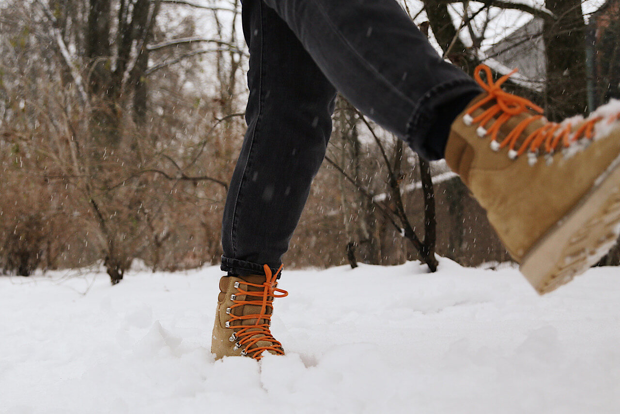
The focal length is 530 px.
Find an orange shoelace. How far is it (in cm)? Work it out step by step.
Pixel: (518, 108)
Opposite edges: (476, 103), (591, 139)
Size in pixels = √((591 − 476)² + (139 − 103)²) = 121 px
Physical size ≈ 15.0 cm
Distance from the camera = focal length × physical size / size in pixels = 530 × 15.0 / 121 = 65.7 cm
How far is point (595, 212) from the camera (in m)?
0.585
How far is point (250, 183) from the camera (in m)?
1.003
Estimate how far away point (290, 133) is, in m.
1.005
